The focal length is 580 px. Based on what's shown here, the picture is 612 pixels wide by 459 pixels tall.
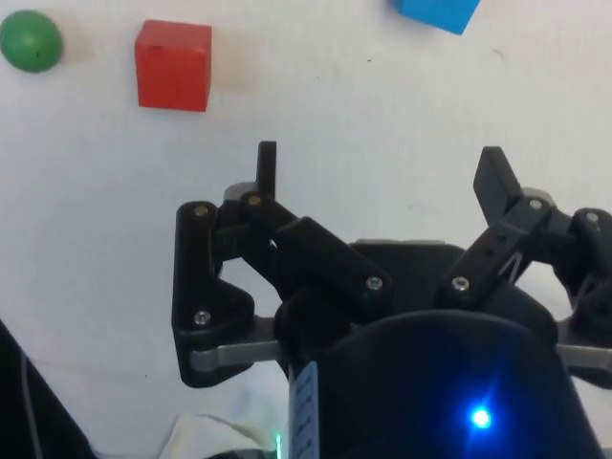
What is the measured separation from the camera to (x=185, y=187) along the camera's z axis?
1.794ft

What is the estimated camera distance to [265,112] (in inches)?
19.71

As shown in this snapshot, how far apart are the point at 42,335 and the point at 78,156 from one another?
0.828 feet

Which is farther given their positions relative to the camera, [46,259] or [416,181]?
[46,259]

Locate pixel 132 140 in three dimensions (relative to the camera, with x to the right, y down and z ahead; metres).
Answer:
(-0.154, -0.088, 0.513)

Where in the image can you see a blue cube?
[436,12]

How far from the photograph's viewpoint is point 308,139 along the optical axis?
20.43 inches

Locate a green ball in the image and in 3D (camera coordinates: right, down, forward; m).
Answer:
[32,39], at (-0.196, -0.142, 0.416)

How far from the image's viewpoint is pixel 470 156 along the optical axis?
53.7 cm

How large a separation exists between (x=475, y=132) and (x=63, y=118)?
0.358 metres

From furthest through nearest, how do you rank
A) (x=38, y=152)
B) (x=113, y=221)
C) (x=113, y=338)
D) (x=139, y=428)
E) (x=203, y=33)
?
(x=139, y=428) > (x=113, y=338) > (x=113, y=221) > (x=38, y=152) > (x=203, y=33)

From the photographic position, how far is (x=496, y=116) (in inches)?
20.15

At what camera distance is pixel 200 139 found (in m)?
0.515

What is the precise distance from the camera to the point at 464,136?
52.4cm

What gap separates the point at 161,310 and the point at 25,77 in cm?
27.9

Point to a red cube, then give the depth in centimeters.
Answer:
(172, 66), 42.2 centimeters

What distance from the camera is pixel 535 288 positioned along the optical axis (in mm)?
645

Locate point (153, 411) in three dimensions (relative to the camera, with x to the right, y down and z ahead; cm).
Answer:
(-20.2, 22.5, 76.5)

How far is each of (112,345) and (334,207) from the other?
319 mm

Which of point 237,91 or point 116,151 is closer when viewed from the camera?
point 237,91
